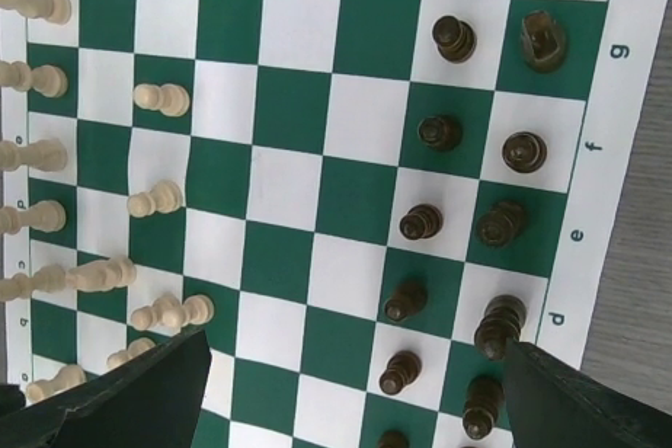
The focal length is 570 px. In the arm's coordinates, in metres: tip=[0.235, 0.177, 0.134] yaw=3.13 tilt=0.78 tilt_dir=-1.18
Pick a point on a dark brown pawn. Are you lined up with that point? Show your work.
Dark brown pawn: pixel (394, 444)
Where the gripper would land if lowered straight down: (451, 281)
Gap right in the picture ~ -0.024 m
Gap up in the picture ~ -0.081 m
Picture right, in the arm's axes = (cos(yaw), sin(yaw)) = (cos(3.13), sin(3.13)) = (-1.000, 0.012)
Picture up, in the arm's axes = (-sin(yaw), cos(yaw)) = (-0.012, -1.000)
Move = gap right * picture right + gap up * picture up = -0.024 * (-1.000, 0.012) + (-0.081) * (-0.012, -1.000) = (0.025, 0.081) m
Goal = tip + move = (0.235, 0.177) + (0.025, 0.081) = (0.260, 0.258) m
Distance to move = sqrt(0.025**2 + 0.081**2) = 0.085 m
Lined up (within 0.02 m)? 0.085 >= 0.02, so no
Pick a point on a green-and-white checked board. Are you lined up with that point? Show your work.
Green-and-white checked board: pixel (294, 37)
Where the gripper would land if lowered straight down: (451, 281)
Gap right in the picture ~ -0.075 m
Gap up in the picture ~ 0.110 m
Picture right, in the arm's axes = (cos(yaw), sin(yaw)) = (cos(3.13), sin(3.13)) = (-1.000, 0.012)
Picture up, in the arm's axes = (-sin(yaw), cos(yaw)) = (-0.012, -1.000)
Move = gap right * picture right + gap up * picture up = -0.075 * (-1.000, 0.012) + 0.110 * (-0.012, -1.000) = (0.074, -0.111) m
Goal = tip + move = (0.235, 0.177) + (0.074, -0.111) = (0.309, 0.066) m
Distance to move = sqrt(0.074**2 + (-0.111)**2) = 0.133 m
Lined up (within 0.02 m)? 0.133 >= 0.02, so no
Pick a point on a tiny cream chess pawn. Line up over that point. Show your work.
Tiny cream chess pawn: pixel (48, 80)
Where the gripper would land if lowered straight down: (451, 281)
Gap right in the picture ~ -0.214 m
Gap up in the picture ~ 0.097 m
Picture right, in the arm's axes = (cos(yaw), sin(yaw)) = (cos(3.13), sin(3.13)) = (-1.000, 0.012)
Picture up, in the arm's axes = (-sin(yaw), cos(yaw)) = (-0.012, -1.000)
Move = gap right * picture right + gap up * picture up = -0.214 * (-1.000, 0.012) + 0.097 * (-0.012, -1.000) = (0.213, -0.100) m
Goal = tip + move = (0.235, 0.177) + (0.213, -0.100) = (0.448, 0.077) m
Distance to move = sqrt(0.213**2 + (-0.100)**2) = 0.235 m
Already lined up (within 0.02 m)? 0.235 >= 0.02, so no
